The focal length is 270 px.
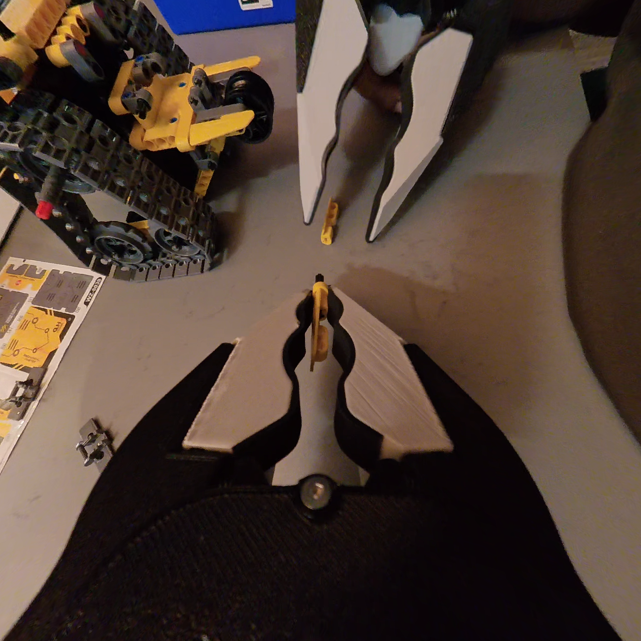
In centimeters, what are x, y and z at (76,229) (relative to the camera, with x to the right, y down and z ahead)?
(-16.3, -6.1, 18.1)

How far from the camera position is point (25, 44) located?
12.2 centimetres

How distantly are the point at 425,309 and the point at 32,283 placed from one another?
1.096 feet

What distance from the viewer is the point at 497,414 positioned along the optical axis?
139mm

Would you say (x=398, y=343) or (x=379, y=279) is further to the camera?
(x=379, y=279)

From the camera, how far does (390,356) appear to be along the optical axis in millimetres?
91

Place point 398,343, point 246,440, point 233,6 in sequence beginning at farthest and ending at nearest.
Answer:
1. point 233,6
2. point 398,343
3. point 246,440

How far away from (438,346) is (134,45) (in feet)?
0.852

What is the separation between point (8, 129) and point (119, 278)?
10.8cm

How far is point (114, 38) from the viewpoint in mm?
147

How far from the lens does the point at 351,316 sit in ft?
0.364

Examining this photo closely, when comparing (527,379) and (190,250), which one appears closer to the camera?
(527,379)

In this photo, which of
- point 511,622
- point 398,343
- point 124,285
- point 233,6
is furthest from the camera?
point 233,6

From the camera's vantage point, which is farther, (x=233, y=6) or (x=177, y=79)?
(x=233, y=6)

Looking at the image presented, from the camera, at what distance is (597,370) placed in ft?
0.434

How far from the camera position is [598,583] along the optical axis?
111mm

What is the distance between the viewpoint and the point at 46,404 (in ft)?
0.644

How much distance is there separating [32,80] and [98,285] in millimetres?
139

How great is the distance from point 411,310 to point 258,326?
102mm

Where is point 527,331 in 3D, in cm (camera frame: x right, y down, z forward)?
(11.5, 0.6, 15.0)

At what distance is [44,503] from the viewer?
0.171 meters

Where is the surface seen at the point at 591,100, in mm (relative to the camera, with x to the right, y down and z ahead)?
(198, -160, 197)

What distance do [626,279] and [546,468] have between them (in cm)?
9.7
